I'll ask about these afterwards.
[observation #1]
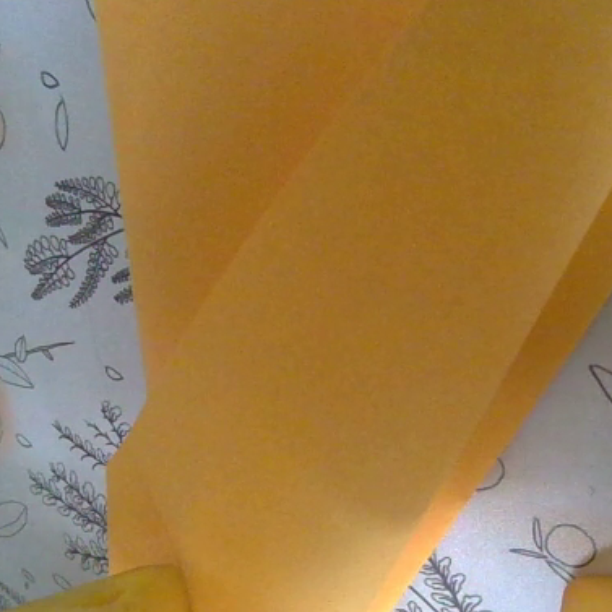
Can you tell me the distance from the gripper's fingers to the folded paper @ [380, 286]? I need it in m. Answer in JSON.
{"value_m": 0.047}

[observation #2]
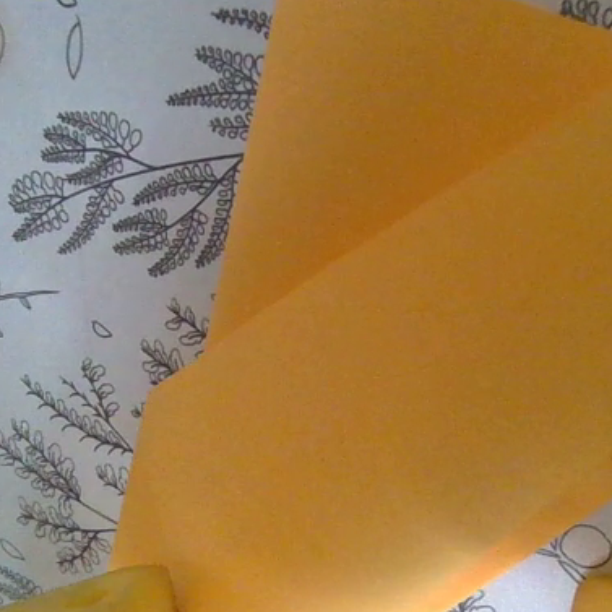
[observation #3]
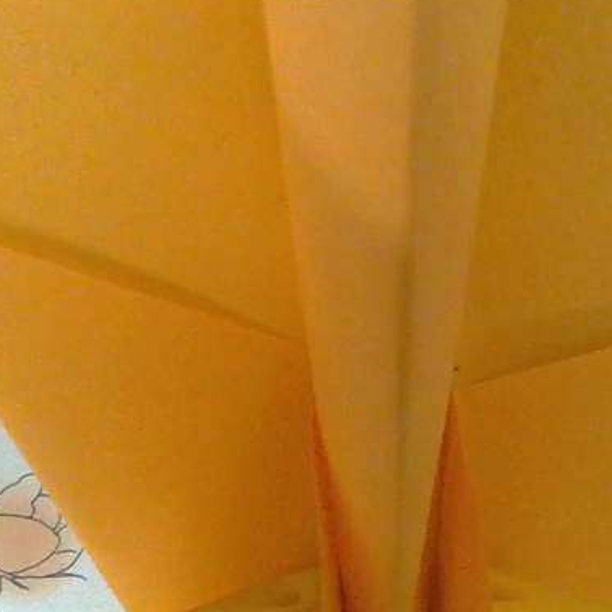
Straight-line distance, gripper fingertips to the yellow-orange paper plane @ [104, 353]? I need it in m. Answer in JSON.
{"value_m": 0.053}

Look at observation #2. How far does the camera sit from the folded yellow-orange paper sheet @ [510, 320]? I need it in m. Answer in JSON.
{"value_m": 0.073}

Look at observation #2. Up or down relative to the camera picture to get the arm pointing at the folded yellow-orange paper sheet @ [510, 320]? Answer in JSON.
{"value": "up"}

